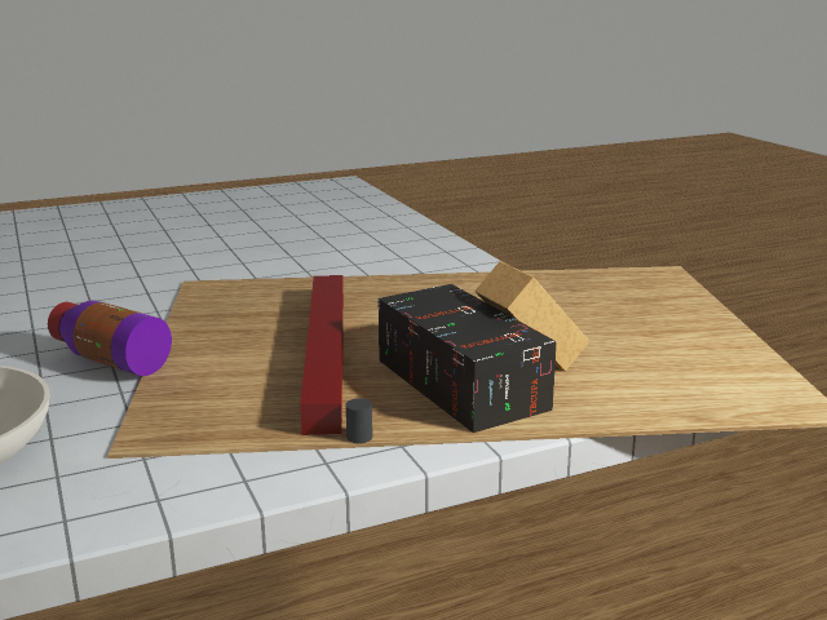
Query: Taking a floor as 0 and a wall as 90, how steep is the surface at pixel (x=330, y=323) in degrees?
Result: 0
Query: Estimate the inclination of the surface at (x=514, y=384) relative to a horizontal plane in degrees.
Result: 90
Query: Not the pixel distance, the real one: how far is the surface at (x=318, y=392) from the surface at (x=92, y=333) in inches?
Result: 7.2
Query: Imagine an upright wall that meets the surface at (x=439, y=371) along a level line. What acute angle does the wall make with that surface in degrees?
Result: 0
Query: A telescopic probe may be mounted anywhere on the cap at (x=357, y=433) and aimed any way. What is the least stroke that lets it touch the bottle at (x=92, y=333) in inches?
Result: 6.8
